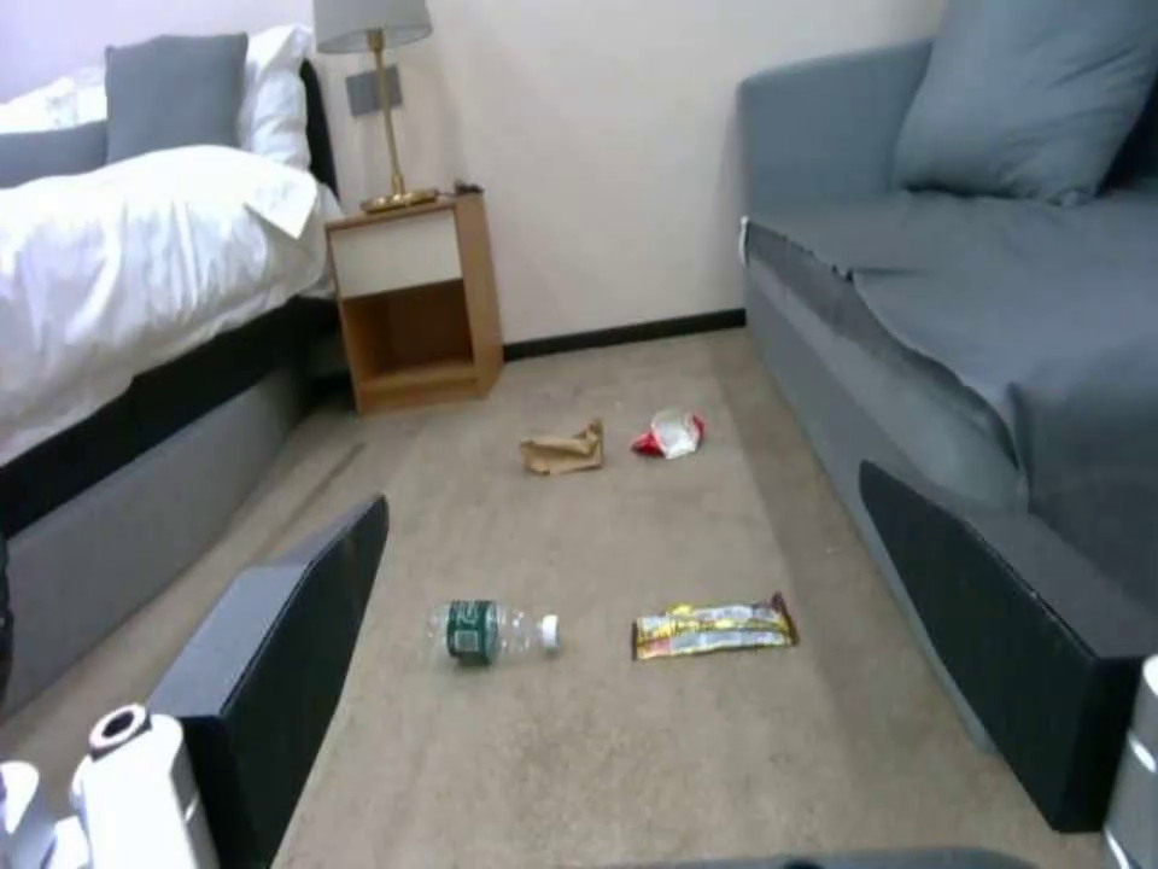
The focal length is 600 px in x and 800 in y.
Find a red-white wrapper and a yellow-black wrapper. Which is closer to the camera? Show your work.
Red-white wrapper: at (672, 432), depth ≈ 126.3 cm
Yellow-black wrapper: at (713, 625), depth ≈ 78.4 cm
Depths: 78.4 < 126.3
Closer: yellow-black wrapper
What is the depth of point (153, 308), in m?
1.062
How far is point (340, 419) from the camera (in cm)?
181.6
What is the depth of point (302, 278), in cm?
156.4
